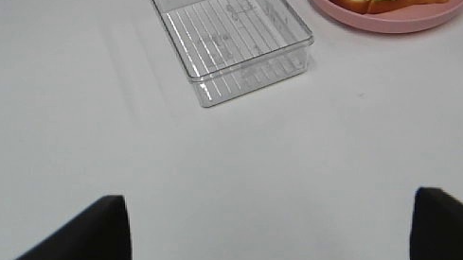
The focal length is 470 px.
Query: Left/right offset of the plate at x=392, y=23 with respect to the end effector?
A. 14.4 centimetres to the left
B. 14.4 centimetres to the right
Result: B
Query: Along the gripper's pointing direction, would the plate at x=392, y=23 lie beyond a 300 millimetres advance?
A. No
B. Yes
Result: B
